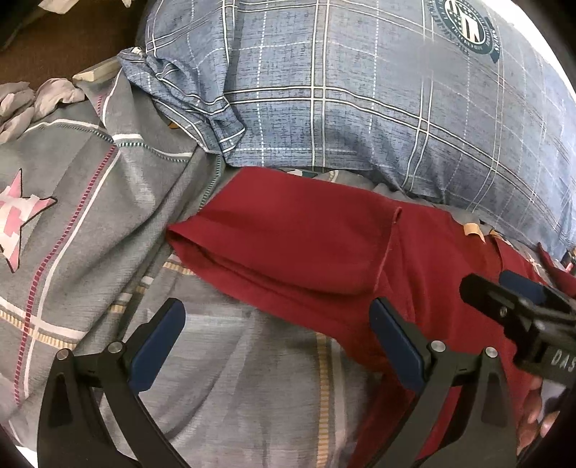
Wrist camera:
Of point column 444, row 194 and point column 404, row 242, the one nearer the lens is point column 404, row 242.
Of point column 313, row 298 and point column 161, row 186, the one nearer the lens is point column 313, row 298.
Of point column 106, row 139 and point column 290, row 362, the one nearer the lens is point column 290, row 362.
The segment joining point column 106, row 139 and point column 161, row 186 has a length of 92 millimeters.
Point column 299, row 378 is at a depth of 117 millimeters.
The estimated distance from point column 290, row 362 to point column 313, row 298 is 48 millimeters.
